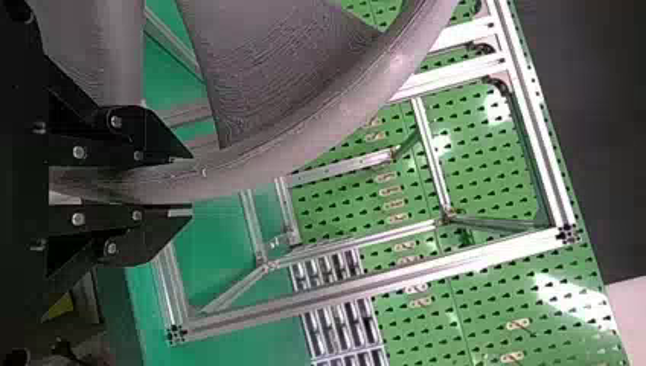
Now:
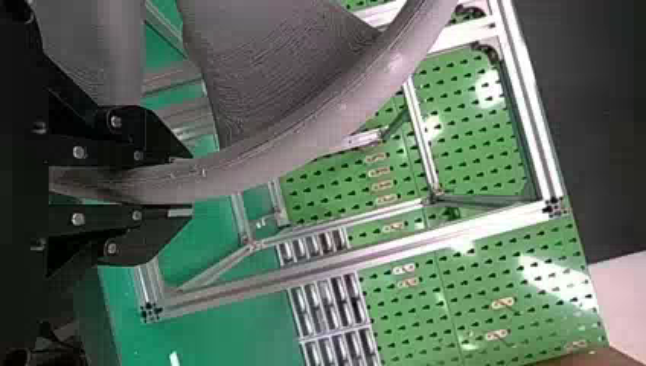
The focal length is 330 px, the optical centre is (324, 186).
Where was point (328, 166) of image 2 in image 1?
[339, 186]
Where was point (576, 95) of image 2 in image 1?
[586, 114]
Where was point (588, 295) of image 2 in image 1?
[607, 316]
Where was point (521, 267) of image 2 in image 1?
[536, 287]
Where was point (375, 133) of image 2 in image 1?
[386, 153]
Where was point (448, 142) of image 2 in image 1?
[459, 161]
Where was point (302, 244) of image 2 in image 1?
[315, 266]
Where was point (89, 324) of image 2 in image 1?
[120, 345]
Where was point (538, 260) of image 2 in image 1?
[553, 279]
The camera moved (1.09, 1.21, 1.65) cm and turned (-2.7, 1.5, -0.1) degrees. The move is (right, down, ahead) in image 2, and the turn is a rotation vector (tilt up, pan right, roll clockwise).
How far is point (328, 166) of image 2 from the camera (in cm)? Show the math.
Same point in image 1: (339, 186)
Lens distortion: small
Without the rotation = (339, 186) rotated by (2.7, -1.5, 0.1) degrees = (330, 170)
Disparity in y = 170 - 166 = 4 px, too small to triangulate
Depth by eye ≈ 116.4 cm
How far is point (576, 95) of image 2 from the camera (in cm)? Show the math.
Same point in image 1: (586, 114)
Lens distortion: small
Without the rotation = (586, 114) rotated by (2.7, -1.5, 0.1) degrees = (575, 100)
Disparity in y = 100 - 95 = 5 px, too small to triangulate
Depth by eye ≈ 119.3 cm
